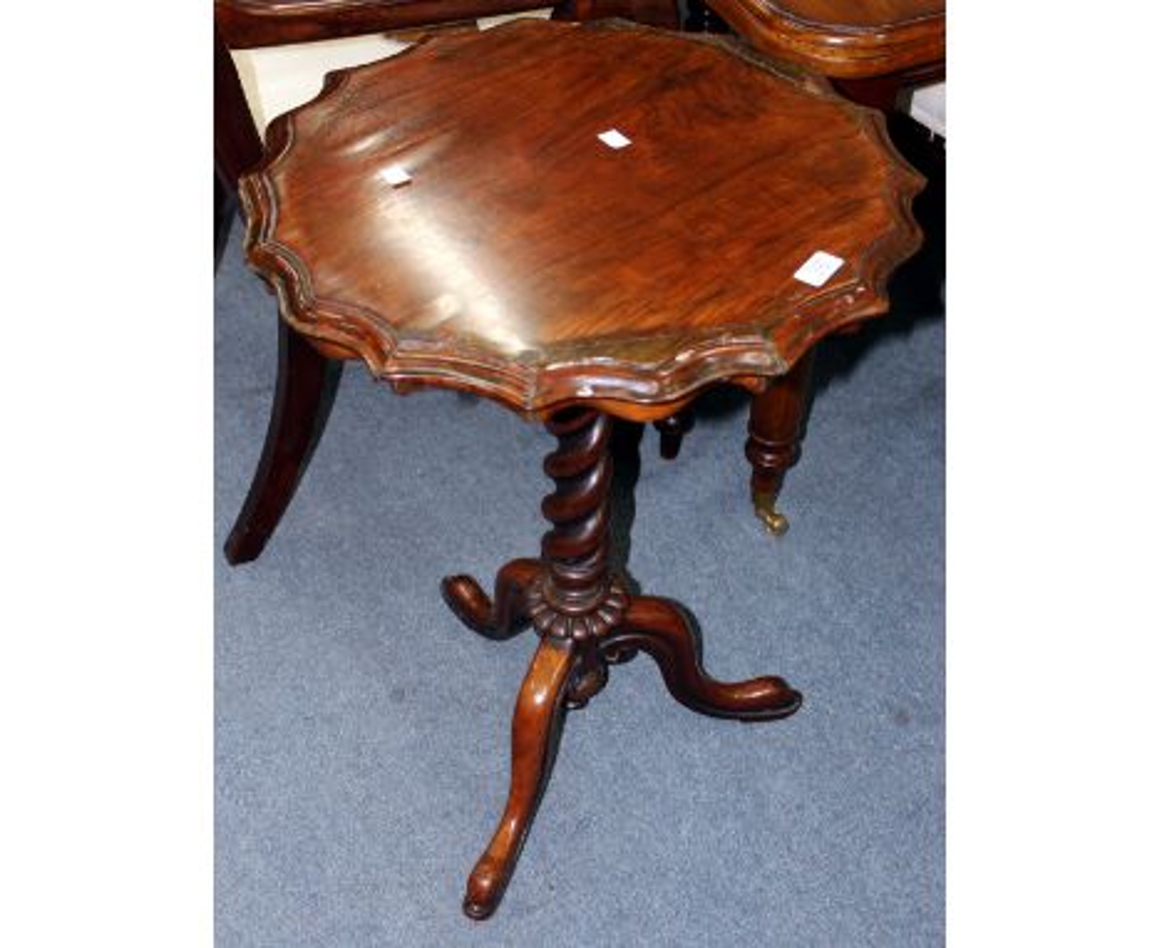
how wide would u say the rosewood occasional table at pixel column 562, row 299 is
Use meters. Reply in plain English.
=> roughly 0.58 m
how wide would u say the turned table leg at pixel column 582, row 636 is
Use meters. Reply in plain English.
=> roughly 0.38 m
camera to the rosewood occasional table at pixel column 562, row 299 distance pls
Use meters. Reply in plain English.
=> Somewhere near 1.69 m.
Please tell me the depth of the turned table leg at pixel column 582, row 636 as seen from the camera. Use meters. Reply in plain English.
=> Close to 2.05 m.
